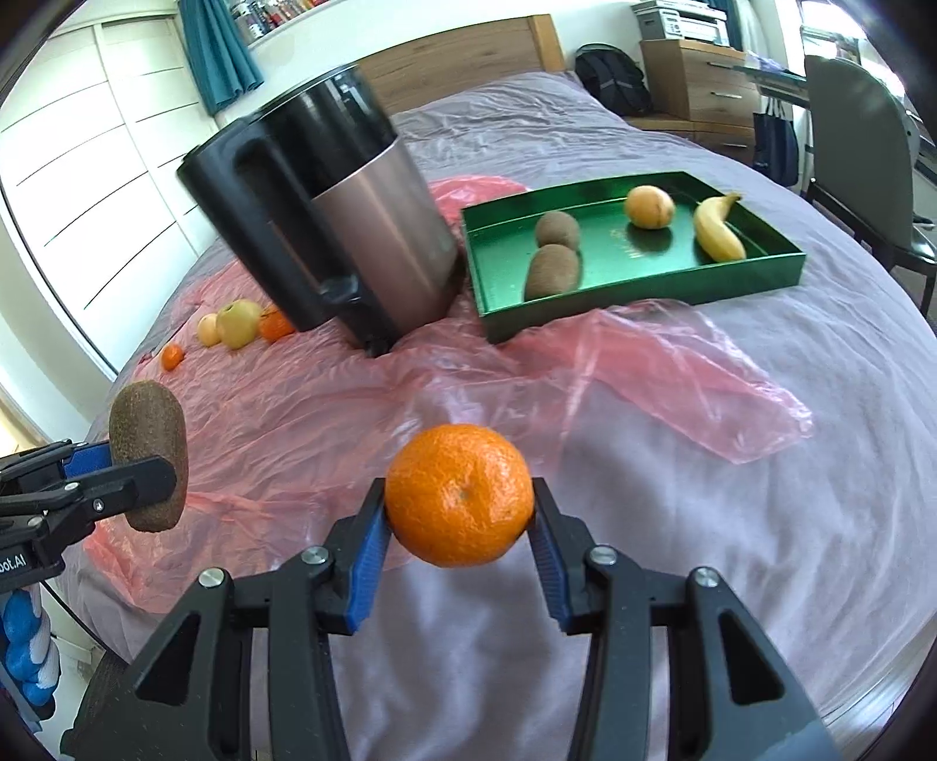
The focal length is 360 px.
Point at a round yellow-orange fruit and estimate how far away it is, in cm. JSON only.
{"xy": [457, 490], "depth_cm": 9.4}
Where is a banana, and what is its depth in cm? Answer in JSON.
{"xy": [714, 233], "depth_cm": 23.1}
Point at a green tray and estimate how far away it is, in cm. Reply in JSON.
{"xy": [629, 263], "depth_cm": 27.0}
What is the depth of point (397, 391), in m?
0.24
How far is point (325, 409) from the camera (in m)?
0.26
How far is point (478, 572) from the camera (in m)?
0.15
